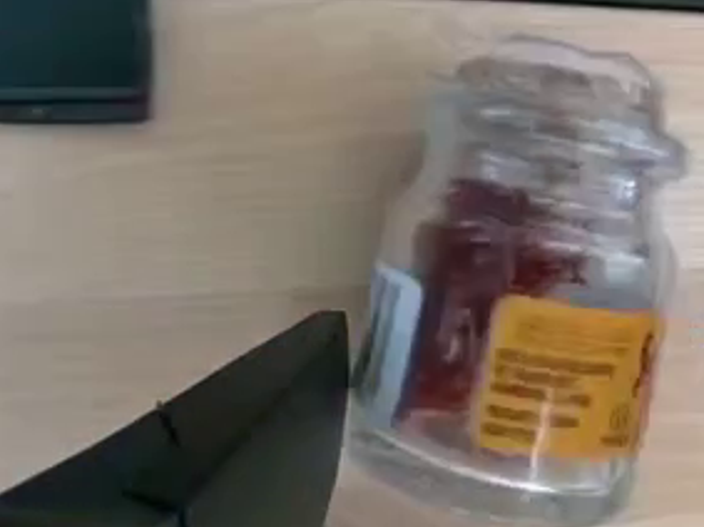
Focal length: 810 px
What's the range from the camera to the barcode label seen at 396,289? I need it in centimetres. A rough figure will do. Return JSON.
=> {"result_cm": 10}
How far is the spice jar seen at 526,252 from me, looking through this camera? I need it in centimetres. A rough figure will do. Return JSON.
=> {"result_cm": 10}
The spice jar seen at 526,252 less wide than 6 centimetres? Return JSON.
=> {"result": true}
